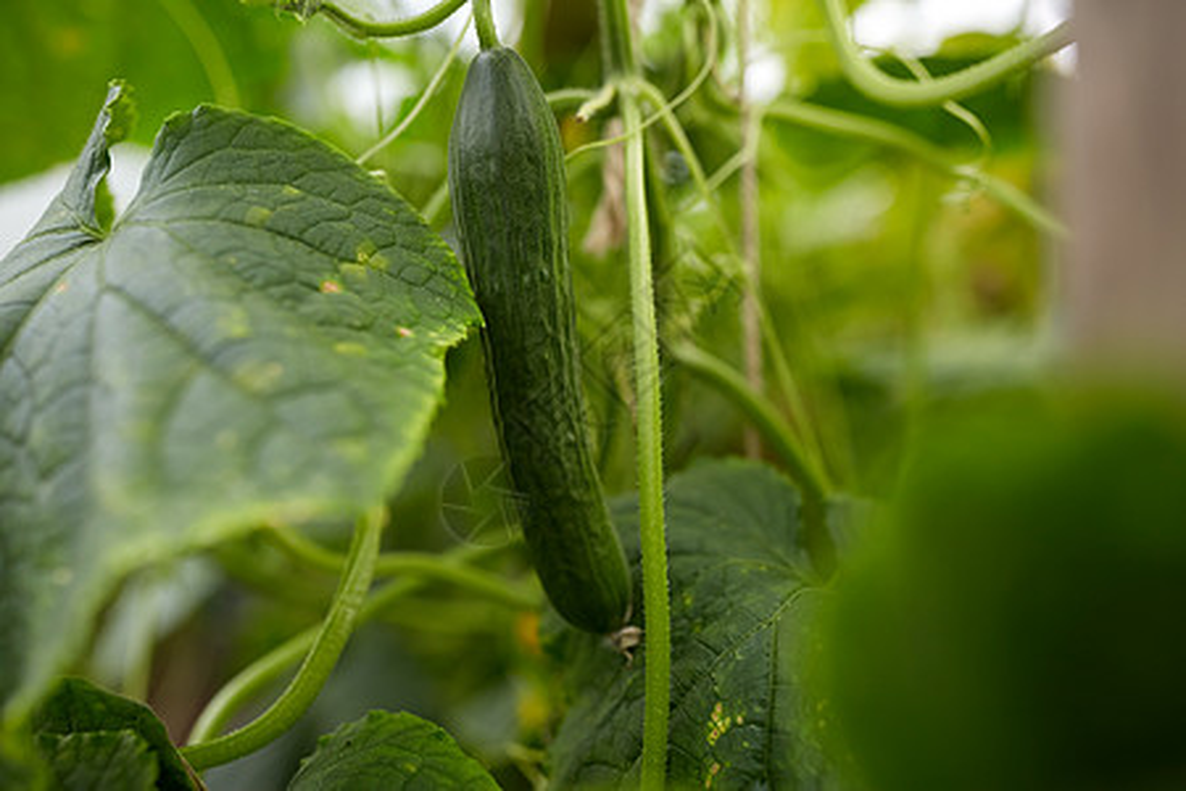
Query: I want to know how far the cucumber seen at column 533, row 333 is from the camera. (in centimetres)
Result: I'd estimate 49.0 cm.
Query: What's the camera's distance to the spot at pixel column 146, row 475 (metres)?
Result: Estimated at 0.373 m.
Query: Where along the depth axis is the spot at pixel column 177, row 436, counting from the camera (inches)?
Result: 14.9 in, roughly.
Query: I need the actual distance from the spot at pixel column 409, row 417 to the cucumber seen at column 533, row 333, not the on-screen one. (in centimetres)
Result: 10.8 cm or so.
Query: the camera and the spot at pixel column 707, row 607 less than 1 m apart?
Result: Yes.
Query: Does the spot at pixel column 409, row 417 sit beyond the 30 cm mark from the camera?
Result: Yes.
